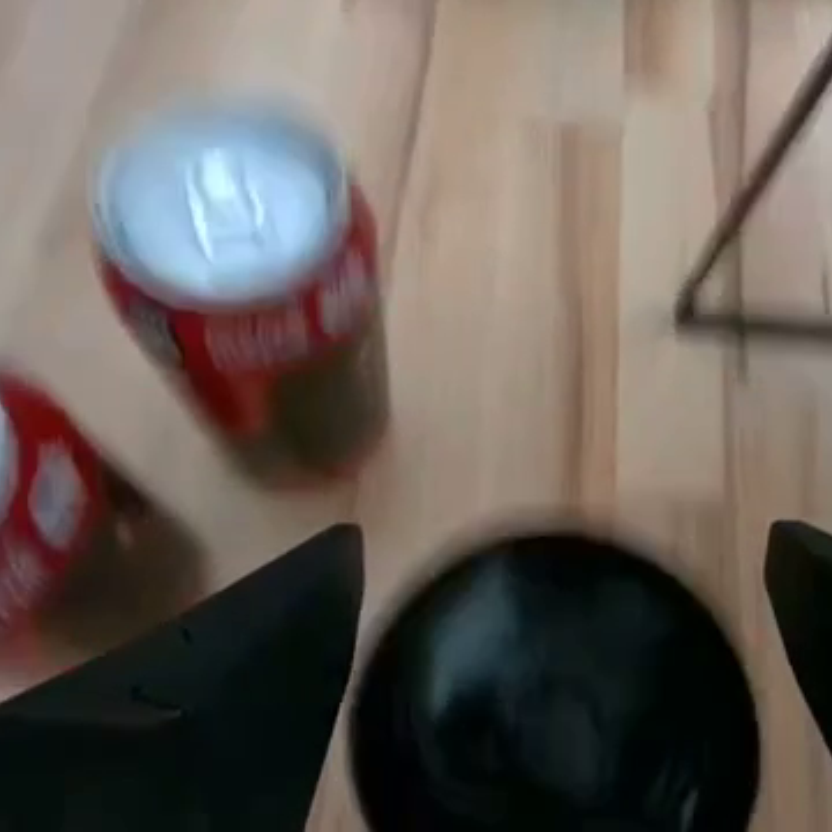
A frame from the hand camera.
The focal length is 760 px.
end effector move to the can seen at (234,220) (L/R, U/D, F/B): left 2.7 in, up 1.5 in, forward 3.0 in
